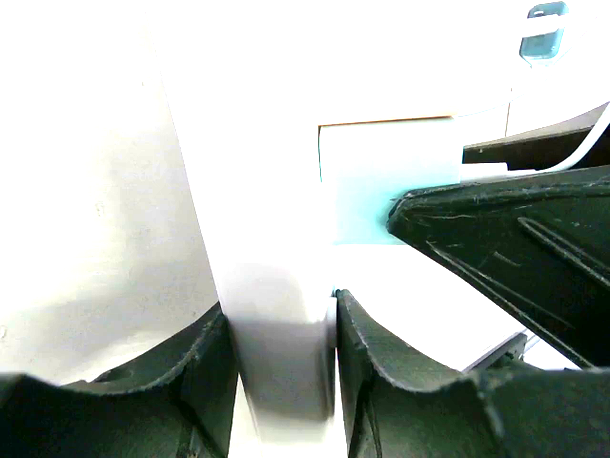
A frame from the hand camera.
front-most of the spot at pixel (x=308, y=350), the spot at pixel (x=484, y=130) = the spot at pixel (x=308, y=350)
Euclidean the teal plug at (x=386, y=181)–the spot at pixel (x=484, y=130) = 0.240 m
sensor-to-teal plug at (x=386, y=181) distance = 0.112 m
